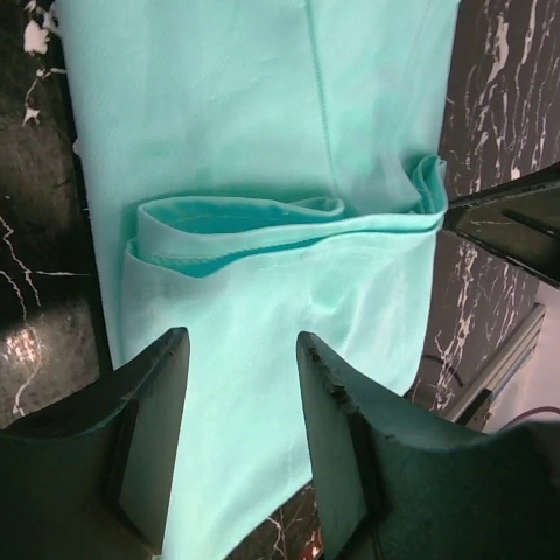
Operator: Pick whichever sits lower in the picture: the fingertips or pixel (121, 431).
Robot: Pixel (121, 431).
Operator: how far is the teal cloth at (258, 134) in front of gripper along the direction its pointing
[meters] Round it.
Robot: 0.07
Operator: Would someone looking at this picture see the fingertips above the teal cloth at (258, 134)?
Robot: No.
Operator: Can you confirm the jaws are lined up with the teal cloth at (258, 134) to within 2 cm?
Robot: No.
